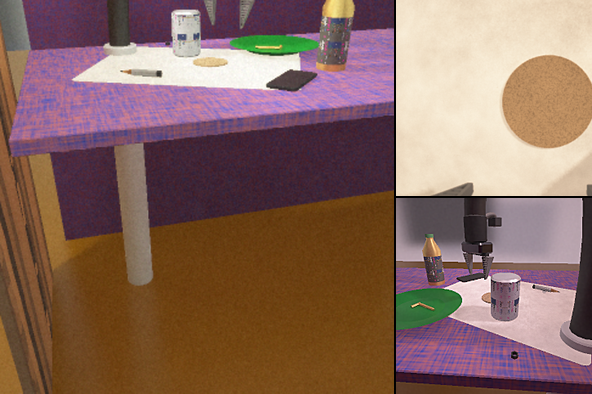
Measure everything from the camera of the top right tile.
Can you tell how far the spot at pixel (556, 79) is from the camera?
Maybe 20.8 cm.
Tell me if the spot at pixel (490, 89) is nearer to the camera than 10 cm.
No
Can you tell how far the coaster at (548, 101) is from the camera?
Roughly 21.0 cm from the viewpoint.
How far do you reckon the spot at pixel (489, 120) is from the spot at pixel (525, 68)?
Best guess: 6.1 cm.
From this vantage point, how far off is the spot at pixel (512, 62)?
It's 21.8 cm away.
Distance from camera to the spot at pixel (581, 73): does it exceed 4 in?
Yes
